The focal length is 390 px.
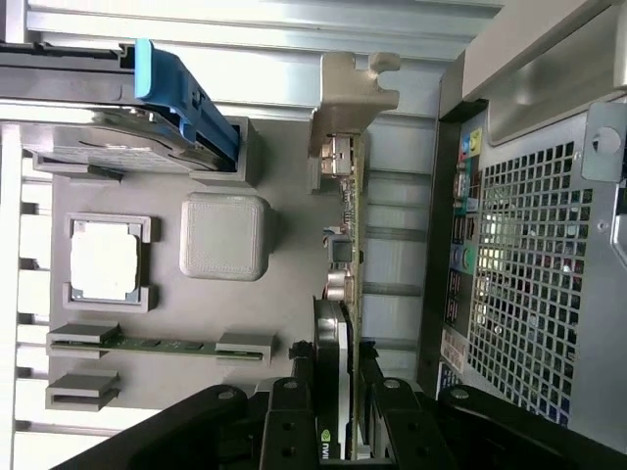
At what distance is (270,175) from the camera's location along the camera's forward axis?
26.6 centimetres

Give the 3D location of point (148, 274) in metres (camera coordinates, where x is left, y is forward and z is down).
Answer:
(0.114, 0.267, 0.024)

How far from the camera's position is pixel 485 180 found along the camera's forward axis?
21.1 centimetres

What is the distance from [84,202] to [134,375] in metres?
0.13

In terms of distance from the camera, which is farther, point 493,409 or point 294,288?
point 294,288

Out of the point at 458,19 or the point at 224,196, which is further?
the point at 458,19

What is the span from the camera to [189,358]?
0.27m

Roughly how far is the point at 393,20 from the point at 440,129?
8.6cm

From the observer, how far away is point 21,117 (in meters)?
0.12

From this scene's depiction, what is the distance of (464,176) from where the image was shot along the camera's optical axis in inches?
9.35

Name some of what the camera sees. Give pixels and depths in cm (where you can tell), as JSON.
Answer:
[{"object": "processor", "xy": [104, 257], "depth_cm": 25.2}, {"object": "slim green memory stick", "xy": [148, 343], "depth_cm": 25.8}, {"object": "green board", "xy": [360, 246]}, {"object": "pale metal bracket", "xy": [355, 88]}, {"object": "gpu", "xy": [333, 328], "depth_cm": 14.0}]

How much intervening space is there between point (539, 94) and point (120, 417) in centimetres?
33.9

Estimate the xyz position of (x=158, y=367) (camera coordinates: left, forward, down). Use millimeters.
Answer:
(110, 273, 91)

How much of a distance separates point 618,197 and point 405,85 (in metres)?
0.18

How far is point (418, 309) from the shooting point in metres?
0.27

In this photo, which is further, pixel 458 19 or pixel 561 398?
pixel 458 19

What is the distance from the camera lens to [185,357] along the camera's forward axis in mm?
272

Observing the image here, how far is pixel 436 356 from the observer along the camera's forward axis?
0.850 ft
